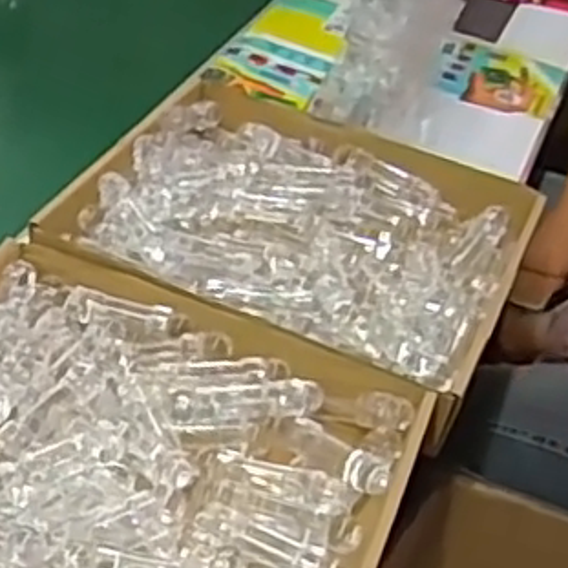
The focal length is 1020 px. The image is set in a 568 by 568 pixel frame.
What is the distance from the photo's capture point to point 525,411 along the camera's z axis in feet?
3.023

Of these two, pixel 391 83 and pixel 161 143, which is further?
pixel 391 83

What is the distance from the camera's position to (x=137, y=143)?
80.1 cm

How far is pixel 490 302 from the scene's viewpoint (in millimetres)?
741

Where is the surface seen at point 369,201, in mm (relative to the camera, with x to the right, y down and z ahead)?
(69, -67, 853)

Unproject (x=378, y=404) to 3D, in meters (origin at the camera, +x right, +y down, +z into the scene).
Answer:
(0.059, 0.077, 0.652)

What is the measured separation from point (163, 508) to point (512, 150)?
620mm

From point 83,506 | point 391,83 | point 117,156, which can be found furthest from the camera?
point 391,83

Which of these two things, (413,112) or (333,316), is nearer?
(333,316)

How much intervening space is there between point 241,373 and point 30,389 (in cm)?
14.0

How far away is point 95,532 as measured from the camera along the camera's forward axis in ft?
1.761

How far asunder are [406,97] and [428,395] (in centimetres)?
37.9

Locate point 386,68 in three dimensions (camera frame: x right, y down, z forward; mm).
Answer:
(87, -187, 915)

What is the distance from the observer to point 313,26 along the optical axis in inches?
46.59

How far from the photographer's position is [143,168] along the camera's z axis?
2.590ft

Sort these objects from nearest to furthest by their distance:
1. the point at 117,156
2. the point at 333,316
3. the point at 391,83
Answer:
1. the point at 333,316
2. the point at 117,156
3. the point at 391,83

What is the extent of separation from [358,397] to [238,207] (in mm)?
220

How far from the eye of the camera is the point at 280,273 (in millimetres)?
732

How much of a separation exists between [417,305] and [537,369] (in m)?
0.250

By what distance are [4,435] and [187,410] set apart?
0.112 meters

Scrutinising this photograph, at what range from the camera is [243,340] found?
0.679 meters

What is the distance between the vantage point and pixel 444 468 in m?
0.801
